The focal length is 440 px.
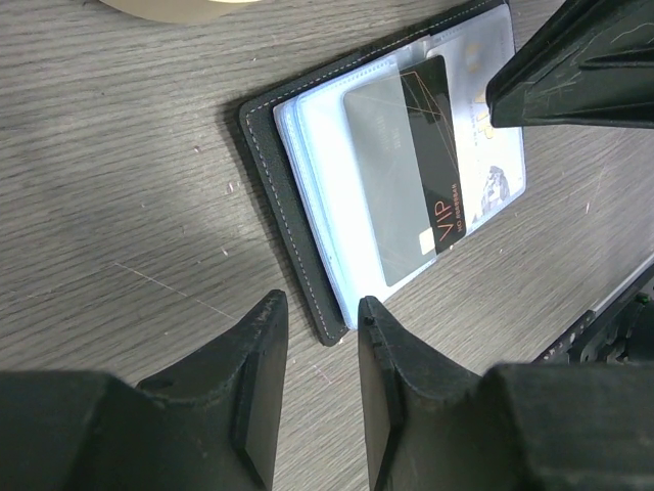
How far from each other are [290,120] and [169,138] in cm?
3.9

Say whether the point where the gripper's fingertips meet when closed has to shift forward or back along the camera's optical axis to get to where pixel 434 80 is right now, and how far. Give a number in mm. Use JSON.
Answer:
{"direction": "forward", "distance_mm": 32}

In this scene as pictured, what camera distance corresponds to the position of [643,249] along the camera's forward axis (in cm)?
41.8

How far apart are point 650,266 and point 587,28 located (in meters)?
0.40

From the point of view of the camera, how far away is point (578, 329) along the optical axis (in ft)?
1.19

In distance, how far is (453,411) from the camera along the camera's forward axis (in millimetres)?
43

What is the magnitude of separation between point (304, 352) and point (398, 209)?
7.2 centimetres

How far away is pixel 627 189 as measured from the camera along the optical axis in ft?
1.19

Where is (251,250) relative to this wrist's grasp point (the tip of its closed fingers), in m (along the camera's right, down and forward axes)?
(-0.025, -0.017, 0.009)

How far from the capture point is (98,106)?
0.12 m

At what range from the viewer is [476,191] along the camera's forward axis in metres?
0.21

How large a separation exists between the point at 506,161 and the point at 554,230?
0.10m

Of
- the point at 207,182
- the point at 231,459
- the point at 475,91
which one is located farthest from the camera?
the point at 475,91

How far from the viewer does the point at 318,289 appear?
173mm

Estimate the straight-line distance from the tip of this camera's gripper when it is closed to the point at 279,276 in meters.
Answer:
0.03

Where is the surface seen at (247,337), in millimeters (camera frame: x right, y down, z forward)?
(-18, 21, 101)

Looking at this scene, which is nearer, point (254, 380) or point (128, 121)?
point (254, 380)

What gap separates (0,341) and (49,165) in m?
0.05

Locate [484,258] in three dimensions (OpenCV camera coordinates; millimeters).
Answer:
(91, 7, 253)

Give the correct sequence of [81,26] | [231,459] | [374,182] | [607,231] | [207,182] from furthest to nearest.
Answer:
[607,231] → [374,182] → [207,182] → [81,26] → [231,459]

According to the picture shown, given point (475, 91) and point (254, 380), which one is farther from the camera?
point (475, 91)

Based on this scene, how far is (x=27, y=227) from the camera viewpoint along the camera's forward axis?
11.6cm

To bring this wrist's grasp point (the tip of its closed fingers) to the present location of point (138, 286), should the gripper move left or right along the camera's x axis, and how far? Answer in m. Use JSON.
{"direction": "left", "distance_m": 0.057}

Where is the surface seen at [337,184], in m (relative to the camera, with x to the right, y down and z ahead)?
(0.004, -0.022, 0.162)

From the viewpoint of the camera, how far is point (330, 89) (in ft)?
0.50

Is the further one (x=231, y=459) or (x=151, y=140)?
(x=151, y=140)

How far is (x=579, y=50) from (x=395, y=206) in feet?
0.28
